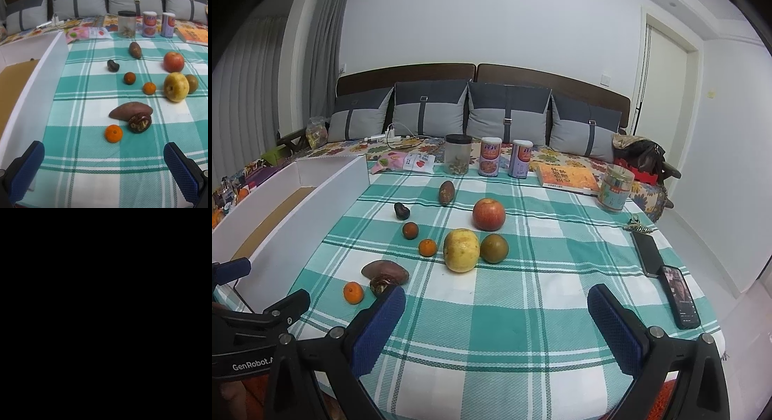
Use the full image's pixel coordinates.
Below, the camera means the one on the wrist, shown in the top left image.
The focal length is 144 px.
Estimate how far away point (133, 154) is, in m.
0.24
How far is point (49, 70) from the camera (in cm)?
33.6
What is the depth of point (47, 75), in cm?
32.1
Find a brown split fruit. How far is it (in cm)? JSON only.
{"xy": [140, 122], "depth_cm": 25.3}
